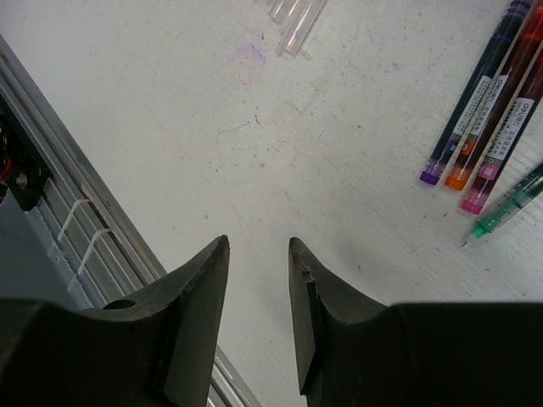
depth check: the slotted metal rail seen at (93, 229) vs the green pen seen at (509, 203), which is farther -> The slotted metal rail is farther.
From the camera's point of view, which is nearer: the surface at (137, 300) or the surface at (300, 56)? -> The surface at (137, 300).
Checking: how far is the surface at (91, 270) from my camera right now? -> Approximately 355 mm.
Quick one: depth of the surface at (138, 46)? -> It's about 295 mm away.
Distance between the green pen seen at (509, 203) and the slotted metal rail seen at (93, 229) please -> It's about 361 mm.
